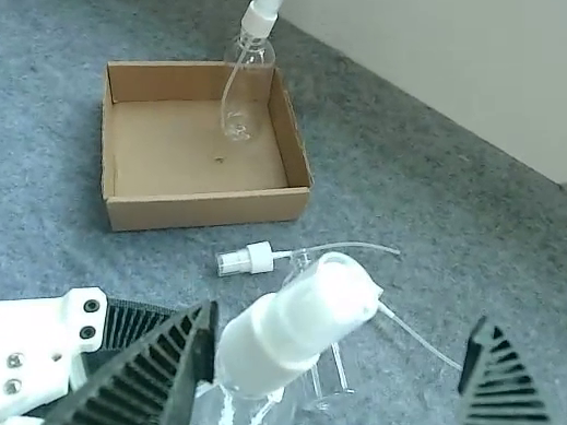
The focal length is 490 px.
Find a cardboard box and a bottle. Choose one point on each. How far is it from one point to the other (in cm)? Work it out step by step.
Cardboard box: pixel (173, 172), depth ~ 42.2 cm
Bottle: pixel (250, 56), depth ~ 38.7 cm
Difference in the image plane ~ 11.0 cm
Depth difference = 42.2 - 38.7 = 3.5 cm
Distance = sqrt(difference in the image plane**2 + depth difference**2) = sqrt(11.0**2 + 3.5**2) = 11.5 cm
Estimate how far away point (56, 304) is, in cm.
17.8
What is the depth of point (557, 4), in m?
0.393
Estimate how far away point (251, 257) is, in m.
0.364
